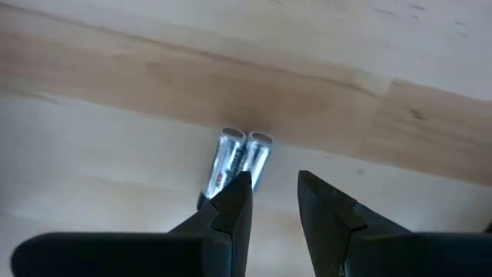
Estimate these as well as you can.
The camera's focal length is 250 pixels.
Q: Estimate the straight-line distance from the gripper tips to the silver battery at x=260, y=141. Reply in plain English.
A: Measured from the fingertips, the silver battery at x=260, y=141 is 2.2 cm away.
